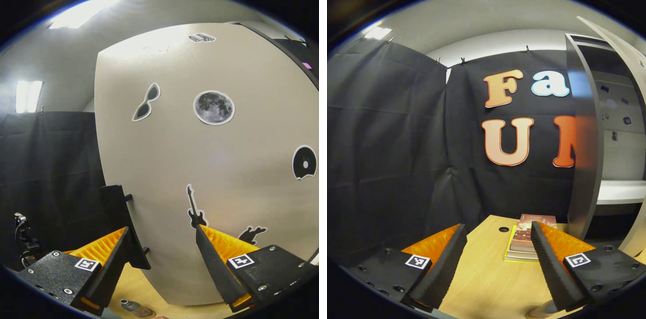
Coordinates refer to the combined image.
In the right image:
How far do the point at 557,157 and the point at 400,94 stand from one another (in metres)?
0.939

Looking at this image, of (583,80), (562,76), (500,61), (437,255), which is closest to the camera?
(437,255)

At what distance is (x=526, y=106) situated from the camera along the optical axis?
2.405 ft

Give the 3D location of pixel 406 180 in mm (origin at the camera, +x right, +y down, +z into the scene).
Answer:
(-426, 121, 660)

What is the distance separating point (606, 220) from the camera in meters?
0.375

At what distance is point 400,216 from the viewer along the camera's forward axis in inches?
23.66

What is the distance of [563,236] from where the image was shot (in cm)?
9.5

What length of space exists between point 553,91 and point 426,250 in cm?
89.9

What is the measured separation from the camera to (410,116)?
0.679 m

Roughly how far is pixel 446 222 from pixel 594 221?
0.852m

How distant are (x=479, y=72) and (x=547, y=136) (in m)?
0.723

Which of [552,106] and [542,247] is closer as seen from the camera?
[542,247]

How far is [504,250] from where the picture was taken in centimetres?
48.5

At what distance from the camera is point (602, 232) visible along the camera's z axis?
1.024 ft

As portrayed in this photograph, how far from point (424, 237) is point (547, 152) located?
0.923 meters

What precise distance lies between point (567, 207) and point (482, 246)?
0.506m

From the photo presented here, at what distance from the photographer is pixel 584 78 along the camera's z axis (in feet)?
0.852

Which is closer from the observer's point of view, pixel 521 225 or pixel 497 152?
pixel 521 225

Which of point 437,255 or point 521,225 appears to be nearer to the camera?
point 437,255

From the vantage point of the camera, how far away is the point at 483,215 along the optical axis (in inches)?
36.36

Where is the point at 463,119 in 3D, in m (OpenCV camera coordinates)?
(-0.157, -0.302, 0.900)

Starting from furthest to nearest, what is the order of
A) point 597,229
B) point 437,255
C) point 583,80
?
point 597,229 > point 583,80 > point 437,255

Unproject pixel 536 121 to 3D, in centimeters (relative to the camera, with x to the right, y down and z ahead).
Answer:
(26.9, -23.2, 70.8)
